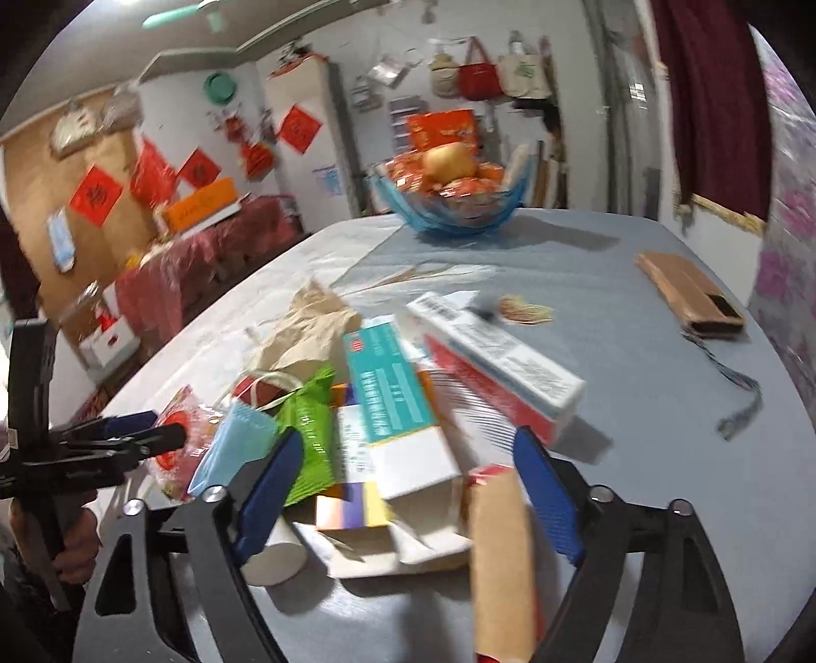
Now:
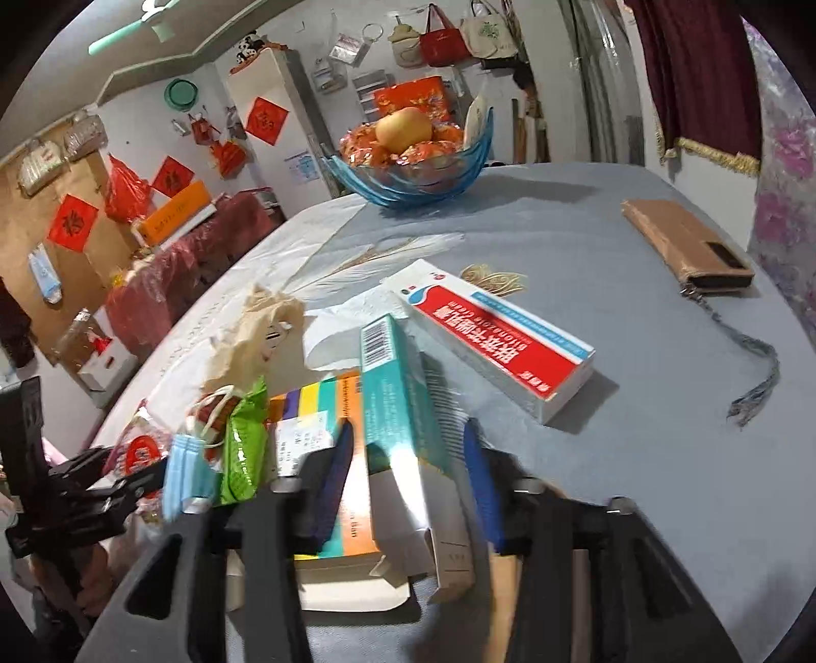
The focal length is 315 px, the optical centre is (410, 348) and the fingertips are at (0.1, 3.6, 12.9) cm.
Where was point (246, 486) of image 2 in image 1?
[317, 458]
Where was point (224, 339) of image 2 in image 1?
[268, 330]
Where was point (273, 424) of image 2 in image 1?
[335, 408]
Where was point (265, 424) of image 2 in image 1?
[329, 406]
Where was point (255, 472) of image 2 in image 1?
[326, 446]
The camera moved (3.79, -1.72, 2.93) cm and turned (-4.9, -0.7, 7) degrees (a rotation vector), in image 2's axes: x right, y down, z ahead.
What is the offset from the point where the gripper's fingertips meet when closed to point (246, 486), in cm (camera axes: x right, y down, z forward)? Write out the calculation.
Same point in image 1: (317, 458)
Lens distortion: too large to triangulate
Estimated depth ≈ 12.2 cm
Right of the camera ≈ -7.7 cm
Down from the camera ≈ 6.5 cm
From the fingertips = (right, down, depth) − fingertips = (-7.7, 6.5, 12.2) − (0.1, 3.6, 12.9) = (-7.8, 2.9, -0.7) cm
If I closed now, would that point be between the fingertips? no
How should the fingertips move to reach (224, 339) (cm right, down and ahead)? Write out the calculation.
Same point in image 1: (268, 330)
Lens distortion: too large to triangulate
Estimated depth ≈ 20.9 cm
Right of the camera ≈ -14.1 cm
Down from the camera ≈ -0.6 cm
From the fingertips = (right, down, depth) − fingertips = (-14.1, -0.6, 20.9) − (0.1, 3.6, 12.9) = (-14.2, -4.2, 8.0) cm
If I closed now, would that point be between the fingertips? no
